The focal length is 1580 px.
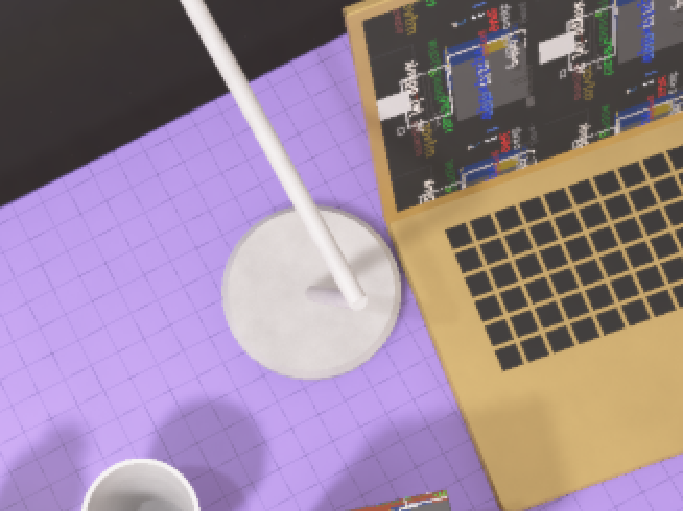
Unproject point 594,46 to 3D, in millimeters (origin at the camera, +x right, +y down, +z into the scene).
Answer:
(170, -142, 1097)

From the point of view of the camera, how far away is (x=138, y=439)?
113.0 centimetres

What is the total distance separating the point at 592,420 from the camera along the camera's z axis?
1.125 metres

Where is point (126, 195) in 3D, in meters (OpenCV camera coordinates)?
(-0.161, -0.045, 1.177)

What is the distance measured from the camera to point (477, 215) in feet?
3.816

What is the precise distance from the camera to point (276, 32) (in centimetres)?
144.4

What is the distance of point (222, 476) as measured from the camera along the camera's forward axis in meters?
1.124

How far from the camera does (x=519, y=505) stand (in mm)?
1109

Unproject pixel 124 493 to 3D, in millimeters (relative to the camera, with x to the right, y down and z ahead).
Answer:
(-147, 162, 1068)

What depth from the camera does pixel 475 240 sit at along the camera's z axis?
1.158 metres

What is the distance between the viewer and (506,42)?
106.6cm

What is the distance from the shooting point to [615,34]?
109.5 centimetres
